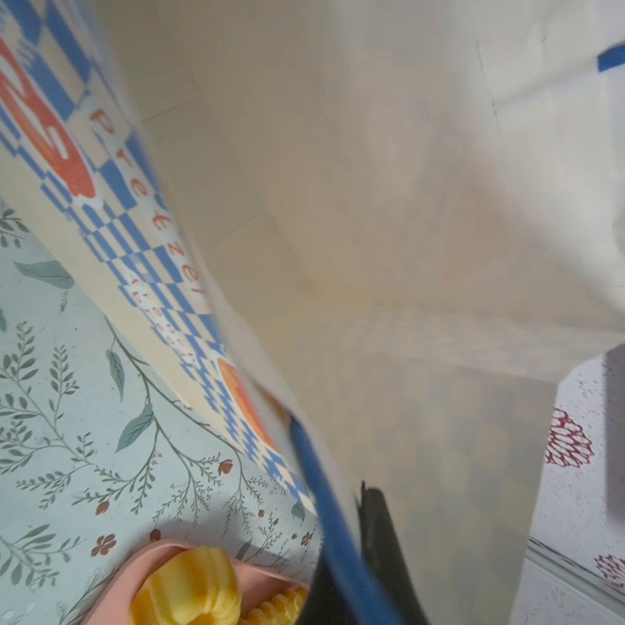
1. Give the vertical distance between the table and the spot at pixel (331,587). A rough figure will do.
284 mm
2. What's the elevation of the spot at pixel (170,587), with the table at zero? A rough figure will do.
38 mm
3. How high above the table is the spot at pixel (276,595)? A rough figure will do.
19 mm
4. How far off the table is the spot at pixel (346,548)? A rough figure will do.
281 mm
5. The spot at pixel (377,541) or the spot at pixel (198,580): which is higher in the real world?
the spot at pixel (377,541)
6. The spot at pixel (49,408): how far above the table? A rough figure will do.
0 mm
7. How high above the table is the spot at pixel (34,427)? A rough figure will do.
0 mm
